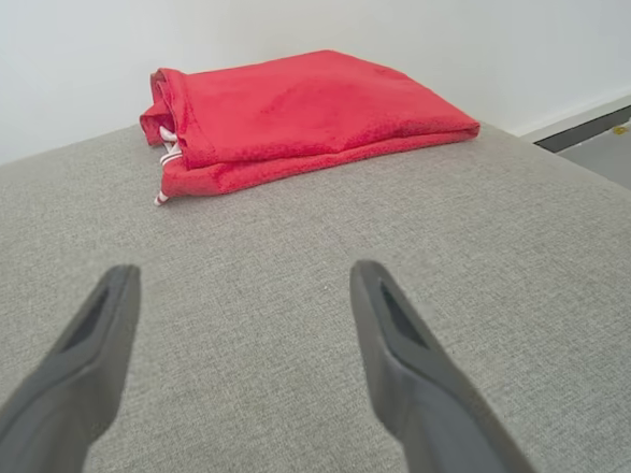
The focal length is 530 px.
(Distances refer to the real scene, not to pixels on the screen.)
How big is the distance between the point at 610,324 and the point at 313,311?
0.126 meters

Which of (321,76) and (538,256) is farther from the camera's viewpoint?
(321,76)

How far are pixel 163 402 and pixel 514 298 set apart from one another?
16.0cm

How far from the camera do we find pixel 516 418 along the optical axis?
19.5 centimetres

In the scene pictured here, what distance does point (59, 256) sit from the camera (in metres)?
0.284

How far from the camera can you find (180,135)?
338mm

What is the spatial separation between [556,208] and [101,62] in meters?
0.506

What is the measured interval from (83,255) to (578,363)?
9.73 inches

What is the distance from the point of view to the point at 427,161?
34.7cm

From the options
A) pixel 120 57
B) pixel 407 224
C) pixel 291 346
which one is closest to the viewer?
pixel 291 346

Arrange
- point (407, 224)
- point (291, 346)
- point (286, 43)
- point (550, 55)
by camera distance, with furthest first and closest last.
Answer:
point (550, 55) > point (286, 43) > point (407, 224) > point (291, 346)

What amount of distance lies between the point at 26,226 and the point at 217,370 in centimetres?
18.6

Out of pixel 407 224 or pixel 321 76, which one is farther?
pixel 321 76

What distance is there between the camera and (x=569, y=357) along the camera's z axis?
218 mm

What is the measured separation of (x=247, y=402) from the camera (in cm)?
20.3

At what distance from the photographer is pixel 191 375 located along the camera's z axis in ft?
0.700

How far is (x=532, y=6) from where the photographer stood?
2.707ft

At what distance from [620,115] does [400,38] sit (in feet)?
1.714

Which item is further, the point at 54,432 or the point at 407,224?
the point at 407,224

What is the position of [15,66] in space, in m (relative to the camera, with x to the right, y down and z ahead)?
(-0.325, -0.186, 0.549)

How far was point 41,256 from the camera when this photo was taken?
286 millimetres

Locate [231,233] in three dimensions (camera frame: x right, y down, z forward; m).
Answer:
(-0.047, -0.002, 0.293)

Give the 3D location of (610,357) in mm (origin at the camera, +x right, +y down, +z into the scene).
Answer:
(117, 48, 218)
